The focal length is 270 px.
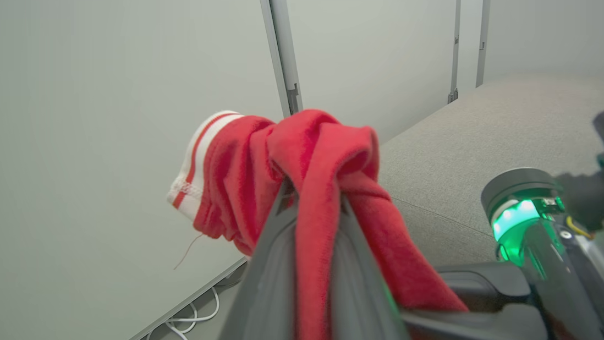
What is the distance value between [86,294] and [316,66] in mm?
764

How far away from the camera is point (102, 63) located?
47.5cm

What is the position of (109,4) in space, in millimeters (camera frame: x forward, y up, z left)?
(456, 288, 334)

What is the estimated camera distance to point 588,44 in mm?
928

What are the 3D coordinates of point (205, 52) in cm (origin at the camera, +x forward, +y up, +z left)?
(57.8, 25.4, 20.7)

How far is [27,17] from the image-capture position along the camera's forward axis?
15.68 inches

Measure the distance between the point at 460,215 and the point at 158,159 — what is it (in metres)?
0.581

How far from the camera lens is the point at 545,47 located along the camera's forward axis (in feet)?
3.496

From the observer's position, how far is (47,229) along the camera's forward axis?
0.489 m

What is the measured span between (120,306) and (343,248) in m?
0.728

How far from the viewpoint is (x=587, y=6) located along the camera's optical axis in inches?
34.69

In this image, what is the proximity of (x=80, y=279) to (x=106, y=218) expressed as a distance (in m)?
0.128

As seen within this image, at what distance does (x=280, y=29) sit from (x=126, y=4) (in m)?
0.340

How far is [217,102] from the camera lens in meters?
0.625

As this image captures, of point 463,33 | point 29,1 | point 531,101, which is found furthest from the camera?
point 463,33

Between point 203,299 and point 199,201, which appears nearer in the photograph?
point 199,201

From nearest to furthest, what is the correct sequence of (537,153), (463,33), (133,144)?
(537,153), (133,144), (463,33)

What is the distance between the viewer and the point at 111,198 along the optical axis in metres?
0.543

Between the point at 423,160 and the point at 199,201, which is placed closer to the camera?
the point at 199,201

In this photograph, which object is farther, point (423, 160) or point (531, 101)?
point (531, 101)

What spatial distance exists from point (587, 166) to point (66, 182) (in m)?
0.891

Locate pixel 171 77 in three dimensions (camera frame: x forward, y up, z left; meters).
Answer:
(0.551, 0.190, 0.264)

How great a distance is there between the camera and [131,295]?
61.7 centimetres
